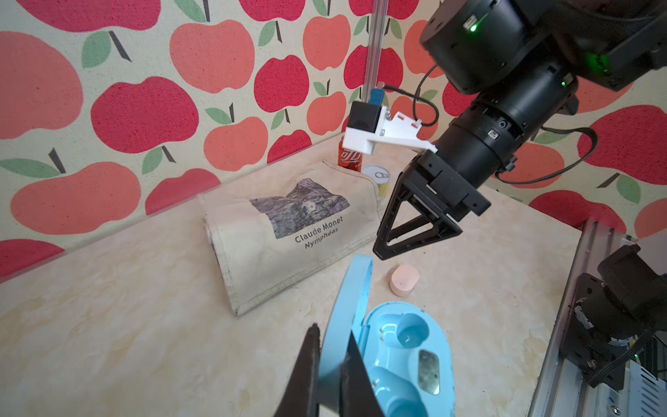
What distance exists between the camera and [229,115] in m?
0.611

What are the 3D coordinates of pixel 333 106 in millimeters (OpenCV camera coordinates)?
(16, -332, 849)

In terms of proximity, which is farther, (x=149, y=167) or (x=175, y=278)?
(x=149, y=167)

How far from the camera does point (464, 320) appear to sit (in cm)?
39.5

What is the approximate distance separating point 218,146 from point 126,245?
29.3 centimetres

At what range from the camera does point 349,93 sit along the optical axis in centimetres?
87.5

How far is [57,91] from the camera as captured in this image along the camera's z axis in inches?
15.53

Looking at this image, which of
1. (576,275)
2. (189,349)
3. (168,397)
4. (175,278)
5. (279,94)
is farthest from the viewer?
(279,94)

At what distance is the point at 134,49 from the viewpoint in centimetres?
43.7

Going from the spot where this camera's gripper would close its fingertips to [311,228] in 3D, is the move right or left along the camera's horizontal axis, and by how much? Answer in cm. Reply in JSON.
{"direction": "left", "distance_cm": 3.3}

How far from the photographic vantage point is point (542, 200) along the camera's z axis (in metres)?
0.647

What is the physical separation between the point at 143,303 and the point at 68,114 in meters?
0.342

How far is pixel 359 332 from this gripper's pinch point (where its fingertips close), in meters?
0.013

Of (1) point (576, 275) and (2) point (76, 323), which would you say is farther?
(1) point (576, 275)

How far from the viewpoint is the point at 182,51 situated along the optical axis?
0.488m

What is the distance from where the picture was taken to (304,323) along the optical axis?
15.12 inches

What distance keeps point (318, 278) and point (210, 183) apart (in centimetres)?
41.7

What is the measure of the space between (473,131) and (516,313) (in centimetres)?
38.7

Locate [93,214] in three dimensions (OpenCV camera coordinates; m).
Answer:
(-0.505, 0.022, 0.500)

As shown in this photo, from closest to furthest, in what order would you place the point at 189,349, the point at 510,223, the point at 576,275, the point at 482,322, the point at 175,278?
1. the point at 189,349
2. the point at 482,322
3. the point at 175,278
4. the point at 576,275
5. the point at 510,223

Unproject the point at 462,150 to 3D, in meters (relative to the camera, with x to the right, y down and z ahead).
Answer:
(0.106, -0.040, 0.186)

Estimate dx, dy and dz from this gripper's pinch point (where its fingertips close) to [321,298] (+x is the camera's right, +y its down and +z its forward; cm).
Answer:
(-1.4, 10.7, 31.9)

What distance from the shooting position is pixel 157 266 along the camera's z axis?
451 millimetres

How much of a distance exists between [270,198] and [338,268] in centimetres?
20.4

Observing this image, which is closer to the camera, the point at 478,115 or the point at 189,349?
the point at 478,115

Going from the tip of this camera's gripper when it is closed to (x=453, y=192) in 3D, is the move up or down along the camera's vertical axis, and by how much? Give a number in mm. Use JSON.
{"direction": "up", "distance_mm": 59}

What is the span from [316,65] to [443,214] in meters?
0.688
